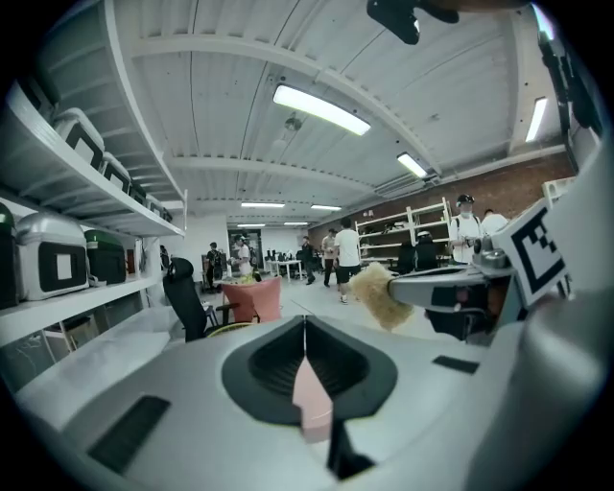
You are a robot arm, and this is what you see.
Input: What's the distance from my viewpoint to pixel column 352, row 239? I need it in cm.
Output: Seen from the camera, pixel column 352, row 239 lies at a depth of 249 cm.
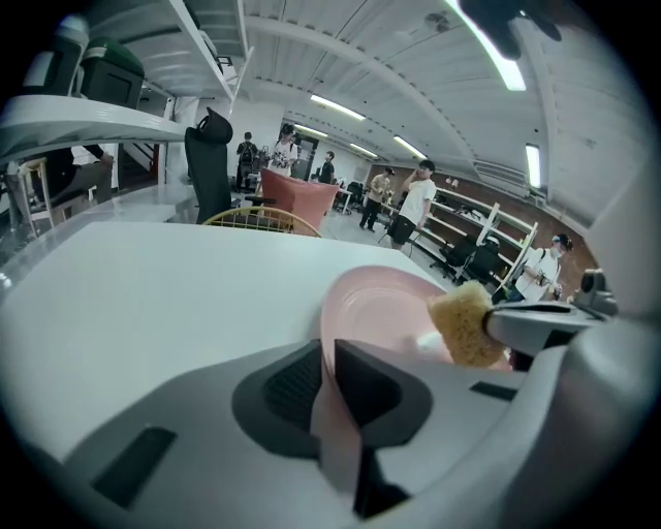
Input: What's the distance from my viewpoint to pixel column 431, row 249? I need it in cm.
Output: Seen from the camera, pixel column 431, row 249 lies at a depth of 395 cm.
